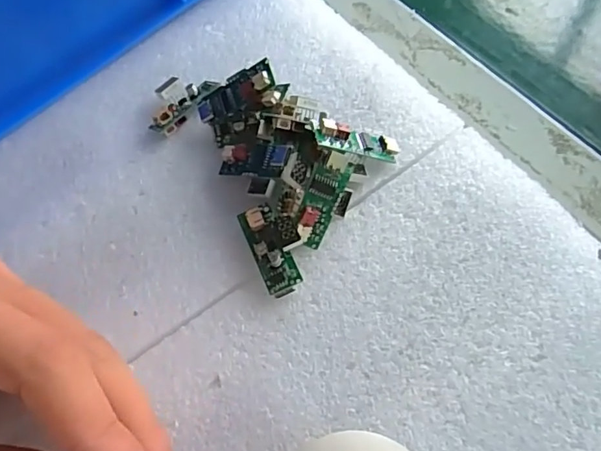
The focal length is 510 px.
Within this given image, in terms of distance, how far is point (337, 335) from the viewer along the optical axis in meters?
0.20

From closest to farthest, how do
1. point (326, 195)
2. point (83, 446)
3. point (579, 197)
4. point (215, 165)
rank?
point (83, 446) → point (326, 195) → point (215, 165) → point (579, 197)

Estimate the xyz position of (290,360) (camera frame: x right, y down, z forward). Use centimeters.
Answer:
(-0.4, 5.0, 19.2)

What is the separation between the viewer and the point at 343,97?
0.801 feet

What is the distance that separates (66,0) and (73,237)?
5.15 inches

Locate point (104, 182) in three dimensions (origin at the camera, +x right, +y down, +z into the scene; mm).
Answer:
(-89, -19, 229)

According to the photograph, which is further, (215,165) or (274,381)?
(215,165)

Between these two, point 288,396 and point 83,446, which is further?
point 288,396

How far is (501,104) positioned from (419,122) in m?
0.07

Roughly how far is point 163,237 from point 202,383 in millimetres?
65

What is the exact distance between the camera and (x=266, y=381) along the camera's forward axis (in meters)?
0.19

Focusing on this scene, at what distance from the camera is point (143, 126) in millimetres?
243

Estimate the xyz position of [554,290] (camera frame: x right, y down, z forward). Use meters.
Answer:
(0.097, 0.025, 0.201)

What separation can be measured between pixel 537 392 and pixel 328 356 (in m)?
0.07

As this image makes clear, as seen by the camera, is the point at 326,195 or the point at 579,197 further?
the point at 579,197

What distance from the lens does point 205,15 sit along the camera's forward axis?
27.4cm

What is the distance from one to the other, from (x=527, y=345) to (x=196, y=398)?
123 millimetres

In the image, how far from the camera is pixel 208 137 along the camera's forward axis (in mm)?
238

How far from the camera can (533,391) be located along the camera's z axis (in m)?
0.18

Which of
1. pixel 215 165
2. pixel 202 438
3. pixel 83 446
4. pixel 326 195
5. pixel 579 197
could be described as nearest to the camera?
pixel 83 446

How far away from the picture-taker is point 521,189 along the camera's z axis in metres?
0.22

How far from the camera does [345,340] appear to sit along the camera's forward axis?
195 mm

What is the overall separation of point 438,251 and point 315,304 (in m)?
0.05
